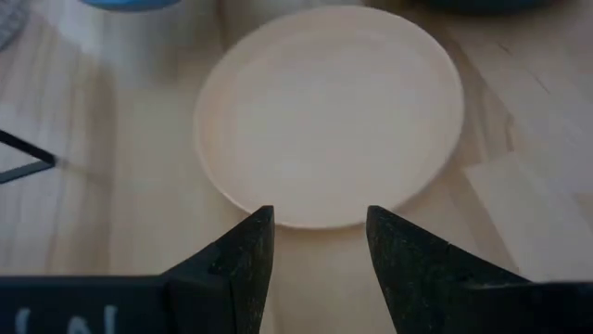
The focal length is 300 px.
How far are the gripper fingertips from the pale plate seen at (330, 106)? (in inches) No need to be exact.
=> 5 in
